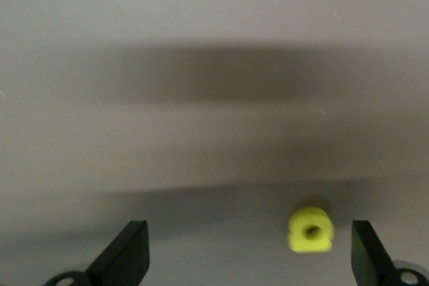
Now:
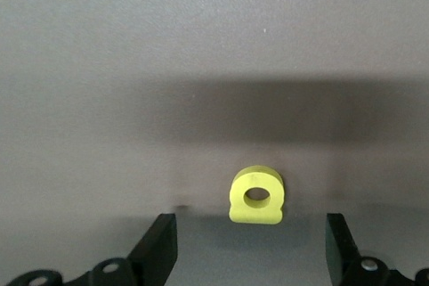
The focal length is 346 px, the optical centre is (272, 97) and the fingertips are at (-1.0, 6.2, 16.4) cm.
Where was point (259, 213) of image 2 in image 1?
[311, 244]
